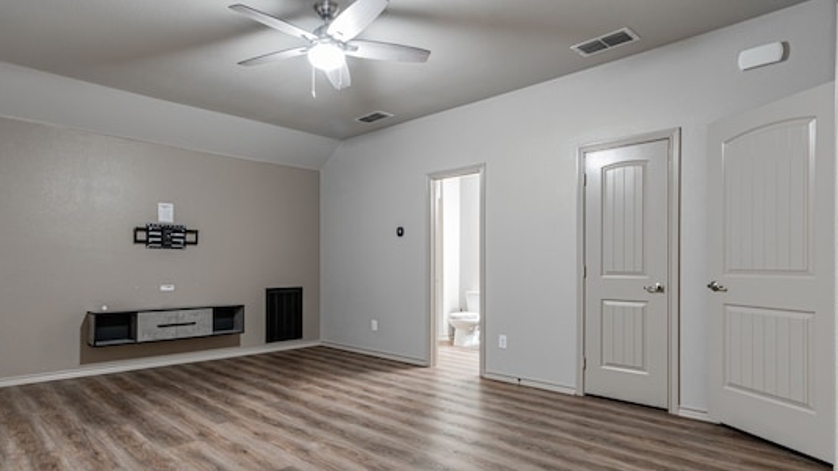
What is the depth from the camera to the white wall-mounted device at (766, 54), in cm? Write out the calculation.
Edge pixels: (737, 63), (789, 48)
Actual size across the line of sight ≈ 35.4 cm
Size in pixels = √((789 - 737)² + (63 - 48)²) = 54 px
Focal length ≈ 490 px
Distance = focal length × actual size / size in pixels = 490 × 35.4 / 54 = 321.2 cm
